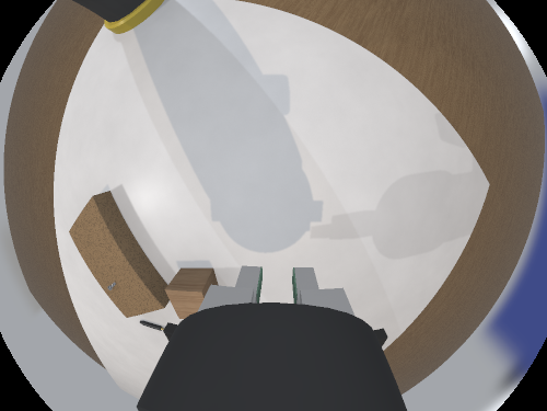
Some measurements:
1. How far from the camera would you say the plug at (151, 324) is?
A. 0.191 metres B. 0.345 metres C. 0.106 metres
A
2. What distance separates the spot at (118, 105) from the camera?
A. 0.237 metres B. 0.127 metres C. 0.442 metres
B
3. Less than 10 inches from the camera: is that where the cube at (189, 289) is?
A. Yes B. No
A
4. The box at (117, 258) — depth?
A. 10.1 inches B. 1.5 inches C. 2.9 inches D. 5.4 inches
D
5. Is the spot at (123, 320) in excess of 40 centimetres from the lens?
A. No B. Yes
A
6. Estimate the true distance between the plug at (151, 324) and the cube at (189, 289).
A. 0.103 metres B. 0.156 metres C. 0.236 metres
B
